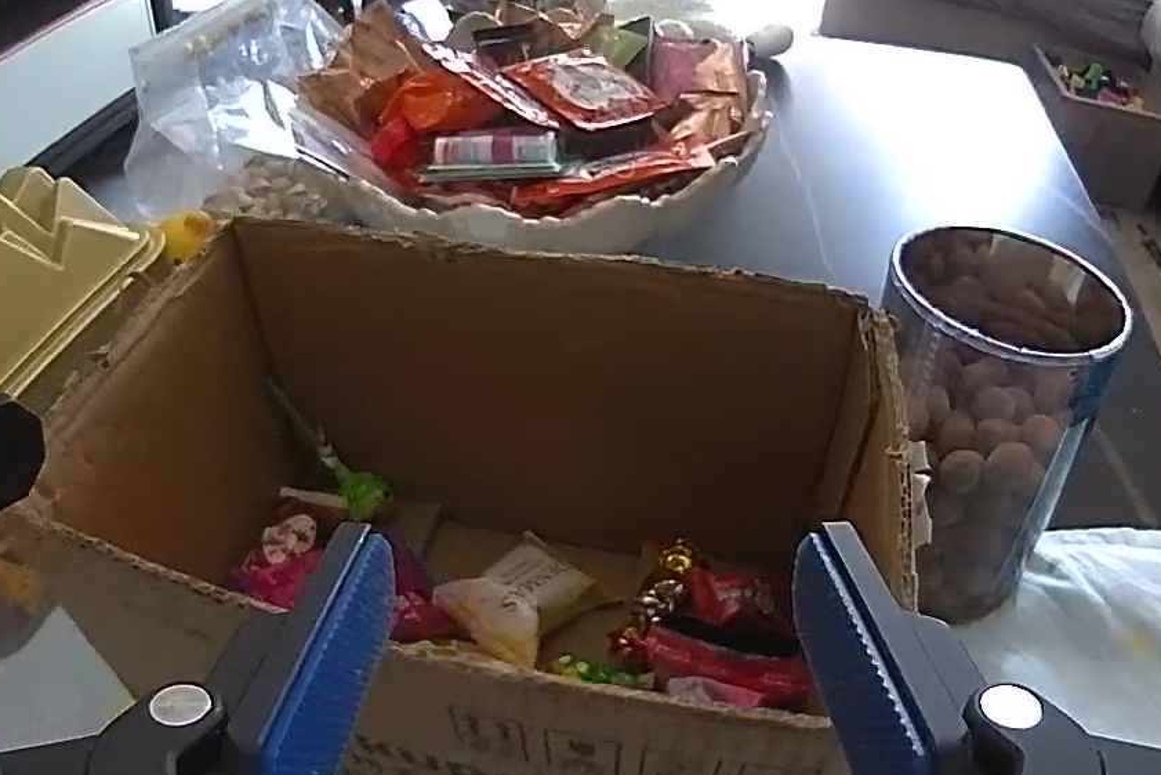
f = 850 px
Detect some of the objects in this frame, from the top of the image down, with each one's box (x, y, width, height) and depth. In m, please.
- snack packet: [649, 35, 99, 67], 0.508 m
- snack packet: [505, 50, 160, 81], 0.493 m
- snack packet: [514, 145, 201, 69], 0.421 m
- clear plastic jar: [882, 228, 251, 394], 0.252 m
- snack packet: [432, 536, 167, 134], 0.299 m
- snack packet: [681, 562, 114, 75], 0.312 m
- snack packet: [643, 624, 170, 82], 0.252 m

